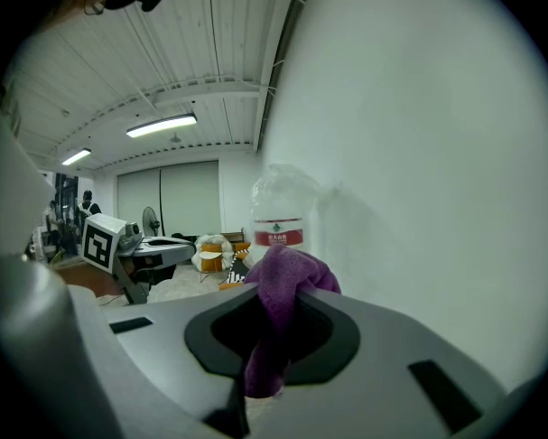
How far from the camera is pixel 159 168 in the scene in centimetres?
308.0

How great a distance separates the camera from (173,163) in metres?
3.037

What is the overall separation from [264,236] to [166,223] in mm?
4001

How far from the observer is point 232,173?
329.9cm

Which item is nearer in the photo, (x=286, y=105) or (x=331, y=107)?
(x=331, y=107)

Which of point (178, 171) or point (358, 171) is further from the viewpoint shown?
point (178, 171)

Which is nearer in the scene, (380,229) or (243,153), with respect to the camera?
(380,229)

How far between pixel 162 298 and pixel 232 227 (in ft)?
7.062

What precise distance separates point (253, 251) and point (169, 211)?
3.861 meters

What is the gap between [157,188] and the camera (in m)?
3.118

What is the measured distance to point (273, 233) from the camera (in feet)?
1.695

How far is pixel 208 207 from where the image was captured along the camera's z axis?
3.417 metres

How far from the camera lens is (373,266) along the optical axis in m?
0.354

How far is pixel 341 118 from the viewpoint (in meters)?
0.424

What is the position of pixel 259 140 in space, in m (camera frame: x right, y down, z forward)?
(-0.335, -1.780, 2.804)

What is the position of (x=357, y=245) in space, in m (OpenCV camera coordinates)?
(0.290, 0.091, 0.427)

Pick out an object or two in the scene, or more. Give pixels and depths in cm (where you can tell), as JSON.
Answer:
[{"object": "bottle", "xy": [279, 217], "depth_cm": 51.1}, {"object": "cloth", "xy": [293, 272]}]

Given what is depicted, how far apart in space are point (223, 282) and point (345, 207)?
2397mm
